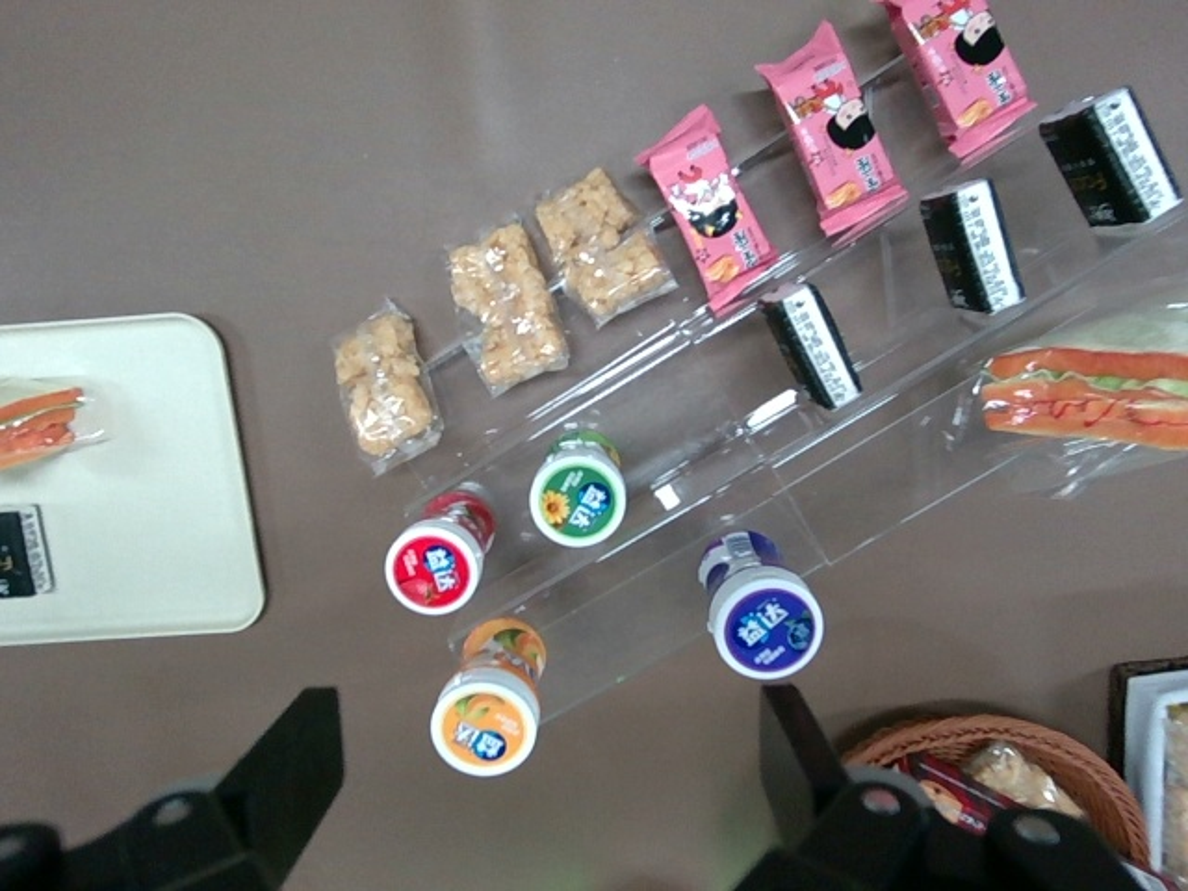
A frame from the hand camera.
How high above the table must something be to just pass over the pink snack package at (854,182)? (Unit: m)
0.067m
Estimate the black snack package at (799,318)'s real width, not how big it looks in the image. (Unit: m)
0.034m
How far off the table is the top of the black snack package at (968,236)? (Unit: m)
0.140m
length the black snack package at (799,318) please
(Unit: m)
0.077m
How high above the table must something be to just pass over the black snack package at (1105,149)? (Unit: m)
0.141m
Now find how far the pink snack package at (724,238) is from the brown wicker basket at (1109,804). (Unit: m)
0.543m
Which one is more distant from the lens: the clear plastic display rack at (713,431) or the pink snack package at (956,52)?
the clear plastic display rack
